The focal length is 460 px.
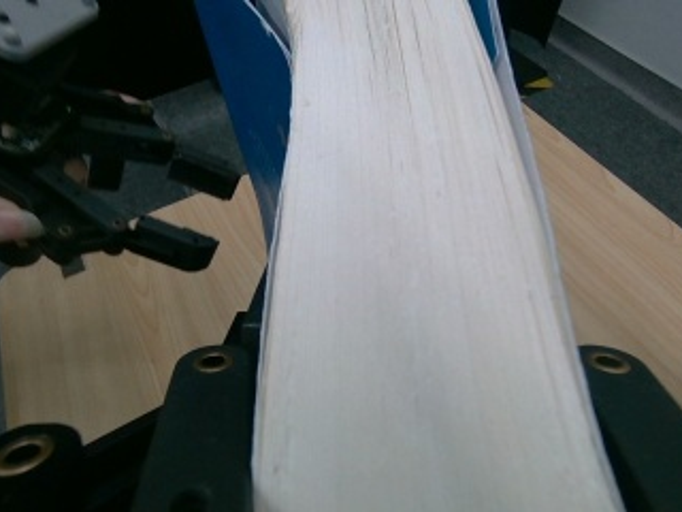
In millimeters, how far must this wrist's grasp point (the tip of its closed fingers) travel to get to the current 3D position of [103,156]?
203

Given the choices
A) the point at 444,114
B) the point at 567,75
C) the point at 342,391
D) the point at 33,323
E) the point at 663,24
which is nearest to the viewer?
the point at 342,391

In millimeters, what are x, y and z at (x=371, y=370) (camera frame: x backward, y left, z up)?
(-62, -4, -15)

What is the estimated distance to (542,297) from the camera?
0.068m

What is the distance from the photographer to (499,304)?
0.067 metres

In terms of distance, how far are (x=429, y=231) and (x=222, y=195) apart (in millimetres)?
229

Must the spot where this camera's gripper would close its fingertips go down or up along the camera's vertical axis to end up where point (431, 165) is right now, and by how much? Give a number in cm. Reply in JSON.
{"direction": "up", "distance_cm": 2.2}

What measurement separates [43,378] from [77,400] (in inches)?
1.58

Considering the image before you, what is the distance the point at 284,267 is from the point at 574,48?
1865mm

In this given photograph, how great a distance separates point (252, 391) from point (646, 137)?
160.2cm

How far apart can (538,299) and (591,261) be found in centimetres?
40.2

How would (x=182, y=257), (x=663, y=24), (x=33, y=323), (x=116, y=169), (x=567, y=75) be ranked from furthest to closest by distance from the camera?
(x=567, y=75), (x=663, y=24), (x=33, y=323), (x=116, y=169), (x=182, y=257)

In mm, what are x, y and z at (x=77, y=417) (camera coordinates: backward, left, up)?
(-362, 206, -126)

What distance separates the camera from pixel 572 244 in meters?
0.430

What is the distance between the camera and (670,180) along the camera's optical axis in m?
1.236

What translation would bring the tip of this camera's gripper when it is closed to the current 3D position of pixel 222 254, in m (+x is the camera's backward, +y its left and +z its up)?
(-0.334, 0.123, 0.007)

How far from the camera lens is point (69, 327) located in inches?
16.13

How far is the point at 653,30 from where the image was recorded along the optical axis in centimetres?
134.9

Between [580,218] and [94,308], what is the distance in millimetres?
464

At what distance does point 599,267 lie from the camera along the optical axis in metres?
0.413

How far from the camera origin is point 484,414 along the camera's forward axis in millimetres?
60

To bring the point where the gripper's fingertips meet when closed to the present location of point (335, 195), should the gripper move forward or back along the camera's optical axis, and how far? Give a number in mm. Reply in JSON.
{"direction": "back", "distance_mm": 37}

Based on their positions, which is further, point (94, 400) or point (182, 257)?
point (94, 400)

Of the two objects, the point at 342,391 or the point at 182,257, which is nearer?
the point at 342,391

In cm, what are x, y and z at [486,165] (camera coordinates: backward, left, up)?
(-7.8, -2.5, 1.5)

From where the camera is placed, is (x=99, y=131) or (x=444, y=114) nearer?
(x=444, y=114)

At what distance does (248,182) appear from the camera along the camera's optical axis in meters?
0.501
